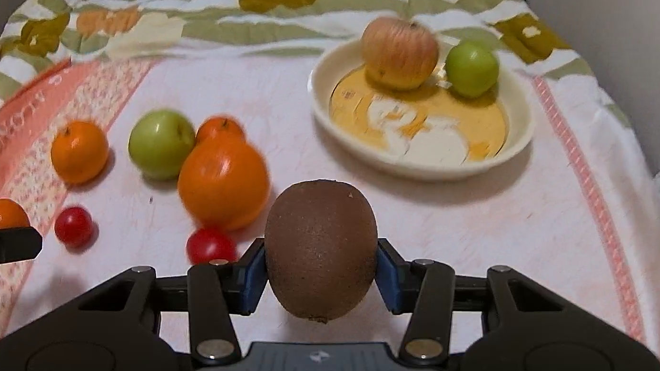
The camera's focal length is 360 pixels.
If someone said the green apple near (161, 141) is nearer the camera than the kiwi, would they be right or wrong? wrong
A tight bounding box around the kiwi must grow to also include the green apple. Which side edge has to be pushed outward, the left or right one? left
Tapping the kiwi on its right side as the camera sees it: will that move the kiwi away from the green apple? no
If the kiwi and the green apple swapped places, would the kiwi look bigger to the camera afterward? no
